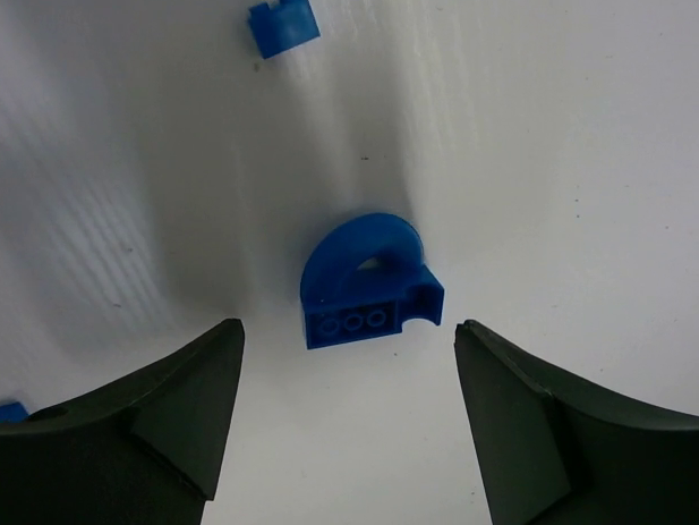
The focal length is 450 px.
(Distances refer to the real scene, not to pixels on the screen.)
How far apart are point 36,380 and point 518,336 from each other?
7.39 inches

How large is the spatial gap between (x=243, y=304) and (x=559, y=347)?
15.3cm

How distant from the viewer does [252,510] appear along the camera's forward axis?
0.693 ft

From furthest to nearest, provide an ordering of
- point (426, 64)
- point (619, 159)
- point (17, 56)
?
point (619, 159)
point (426, 64)
point (17, 56)

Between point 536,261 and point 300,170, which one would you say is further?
point 536,261

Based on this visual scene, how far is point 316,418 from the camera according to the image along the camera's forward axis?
0.191 meters

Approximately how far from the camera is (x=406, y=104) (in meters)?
0.133

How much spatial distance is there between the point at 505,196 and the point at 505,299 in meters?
0.048

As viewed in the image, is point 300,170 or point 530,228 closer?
point 300,170

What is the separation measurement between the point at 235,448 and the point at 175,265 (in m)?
0.091

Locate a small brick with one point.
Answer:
(283,24)

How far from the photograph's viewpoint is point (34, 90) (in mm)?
107

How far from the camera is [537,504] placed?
85 mm

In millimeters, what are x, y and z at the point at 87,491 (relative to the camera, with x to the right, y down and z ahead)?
(-37, 33, 63)

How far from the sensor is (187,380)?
0.100 m

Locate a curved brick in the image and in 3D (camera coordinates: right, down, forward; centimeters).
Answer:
(365, 284), at (0.5, 0.7, 14.8)

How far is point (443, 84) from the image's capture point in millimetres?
133

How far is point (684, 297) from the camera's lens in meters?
0.221

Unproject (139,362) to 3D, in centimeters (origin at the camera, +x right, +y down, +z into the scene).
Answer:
(-7.2, 3.4, 15.3)

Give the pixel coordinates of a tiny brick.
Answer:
(6, 414)
